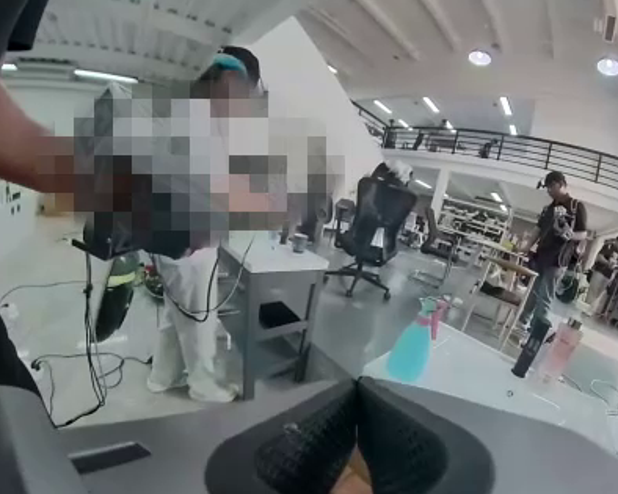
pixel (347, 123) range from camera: 4.49 m
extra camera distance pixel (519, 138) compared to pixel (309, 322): 3.12 m
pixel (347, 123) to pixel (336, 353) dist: 4.51 m
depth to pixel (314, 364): 1.37 m
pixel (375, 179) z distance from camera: 1.77 m
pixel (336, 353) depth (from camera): 1.32 m
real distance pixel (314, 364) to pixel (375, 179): 1.41 m
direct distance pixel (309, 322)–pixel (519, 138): 7.08 m
